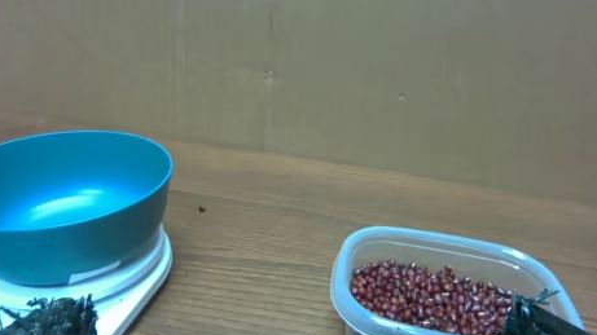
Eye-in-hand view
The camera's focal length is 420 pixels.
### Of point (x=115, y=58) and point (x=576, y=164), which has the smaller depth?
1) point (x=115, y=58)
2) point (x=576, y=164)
2

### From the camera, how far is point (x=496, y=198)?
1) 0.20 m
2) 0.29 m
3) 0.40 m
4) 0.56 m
4

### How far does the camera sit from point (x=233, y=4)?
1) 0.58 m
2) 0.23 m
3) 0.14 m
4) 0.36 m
1

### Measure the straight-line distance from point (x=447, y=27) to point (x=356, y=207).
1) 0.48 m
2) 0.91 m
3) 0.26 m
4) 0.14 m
3

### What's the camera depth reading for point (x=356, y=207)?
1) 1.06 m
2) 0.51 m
2

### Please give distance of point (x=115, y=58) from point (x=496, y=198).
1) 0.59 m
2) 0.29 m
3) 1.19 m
1

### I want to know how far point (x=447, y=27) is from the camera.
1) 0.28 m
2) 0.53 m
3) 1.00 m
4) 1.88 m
2

